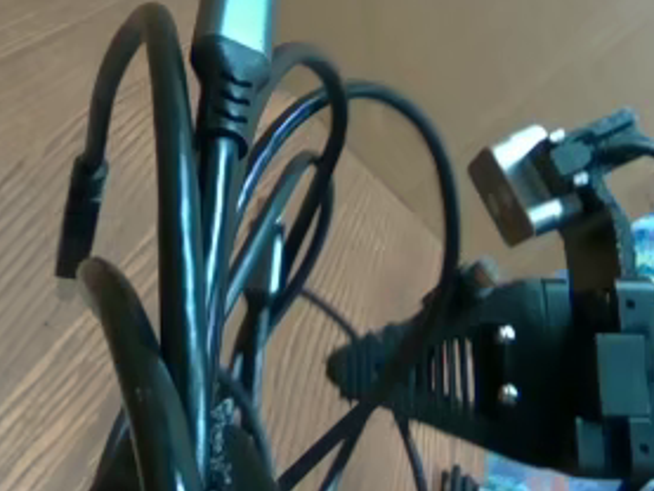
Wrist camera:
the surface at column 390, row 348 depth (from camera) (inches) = 11.9
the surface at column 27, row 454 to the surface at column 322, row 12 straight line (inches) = 27.9
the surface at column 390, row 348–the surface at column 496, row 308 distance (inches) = 1.6
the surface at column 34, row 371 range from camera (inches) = 19.6
